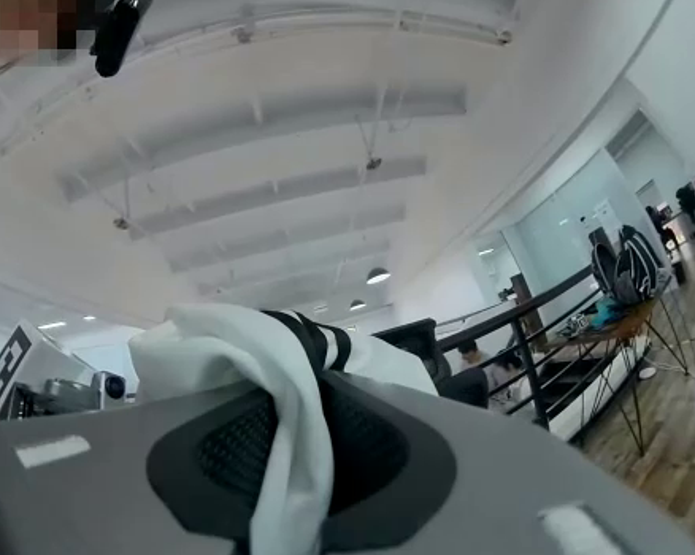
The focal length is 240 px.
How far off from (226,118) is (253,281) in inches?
166.86

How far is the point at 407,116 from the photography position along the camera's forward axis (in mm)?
2620

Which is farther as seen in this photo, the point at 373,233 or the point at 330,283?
the point at 330,283

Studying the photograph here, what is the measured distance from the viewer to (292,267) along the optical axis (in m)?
5.77

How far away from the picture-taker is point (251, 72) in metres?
1.66

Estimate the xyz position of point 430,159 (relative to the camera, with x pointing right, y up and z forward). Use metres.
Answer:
(1.524, 2.057, 3.914)

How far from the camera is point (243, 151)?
258.8cm

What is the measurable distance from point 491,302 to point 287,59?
466.0cm

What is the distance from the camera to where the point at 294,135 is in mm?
2515

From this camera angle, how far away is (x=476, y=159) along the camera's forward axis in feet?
10.14

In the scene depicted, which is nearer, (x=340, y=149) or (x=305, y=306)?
(x=340, y=149)

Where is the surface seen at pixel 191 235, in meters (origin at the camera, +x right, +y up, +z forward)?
(-2.853, 0.747, 3.777)

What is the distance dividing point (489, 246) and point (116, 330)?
380.71 inches

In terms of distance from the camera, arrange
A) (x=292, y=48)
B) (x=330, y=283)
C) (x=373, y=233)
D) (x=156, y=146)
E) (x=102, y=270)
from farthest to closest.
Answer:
1. (x=330, y=283)
2. (x=373, y=233)
3. (x=102, y=270)
4. (x=156, y=146)
5. (x=292, y=48)

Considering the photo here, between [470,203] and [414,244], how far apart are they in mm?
2149

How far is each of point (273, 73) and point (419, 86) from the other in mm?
1735

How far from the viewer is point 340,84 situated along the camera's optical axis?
7.023 ft

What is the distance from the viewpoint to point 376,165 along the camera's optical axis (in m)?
2.52

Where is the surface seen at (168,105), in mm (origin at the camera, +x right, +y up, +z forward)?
(-1715, 1694, 1608)

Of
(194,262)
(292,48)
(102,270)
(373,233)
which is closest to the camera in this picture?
(292,48)

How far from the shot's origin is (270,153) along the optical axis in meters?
2.79

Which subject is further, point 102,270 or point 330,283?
point 330,283

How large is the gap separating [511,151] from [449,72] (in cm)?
121.3
